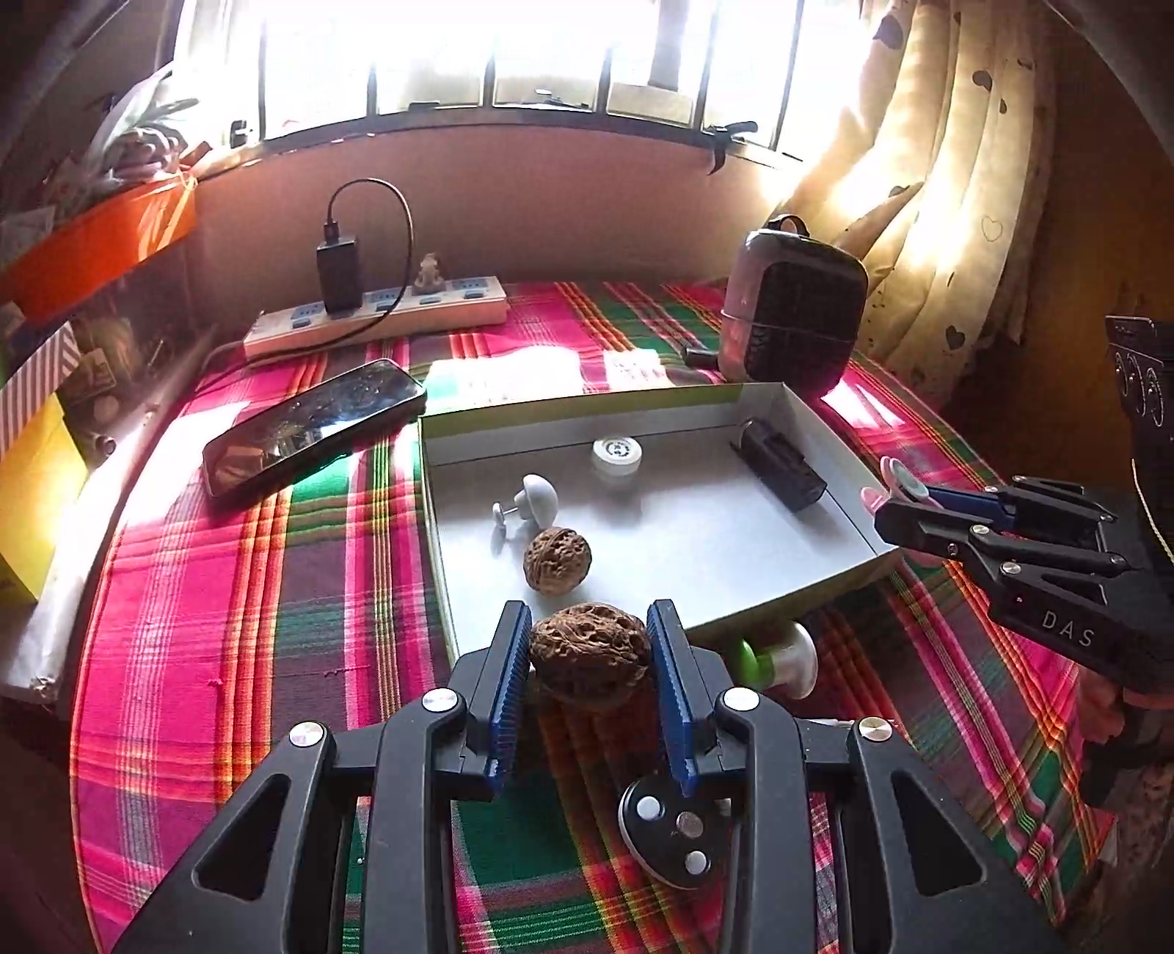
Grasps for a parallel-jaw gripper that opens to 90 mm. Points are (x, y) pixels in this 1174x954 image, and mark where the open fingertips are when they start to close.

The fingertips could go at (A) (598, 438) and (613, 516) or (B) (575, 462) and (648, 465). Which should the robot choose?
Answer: B

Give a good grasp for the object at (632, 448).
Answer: [[572, 466], [655, 481]]

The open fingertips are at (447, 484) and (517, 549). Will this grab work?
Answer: No

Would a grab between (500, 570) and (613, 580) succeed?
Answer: Yes

